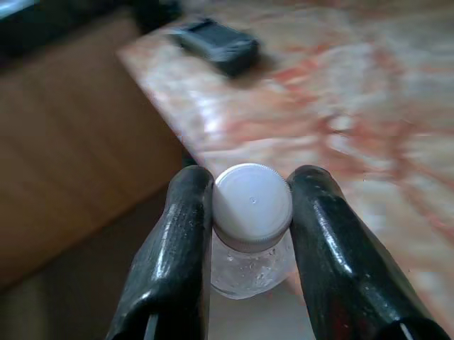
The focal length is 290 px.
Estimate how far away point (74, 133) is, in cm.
88.3
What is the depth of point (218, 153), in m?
0.351
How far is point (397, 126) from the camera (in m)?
0.319
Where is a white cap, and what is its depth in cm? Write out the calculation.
Location: (251, 194)
Endpoints: (252, 163), (252, 251)
Size in pixels = 251 - 163 = 88 px
Actual size ≈ 2.9 cm
Distance from the camera = focal length * actual size / size in pixels = 290 * 2.9 / 88 = 9.6 cm
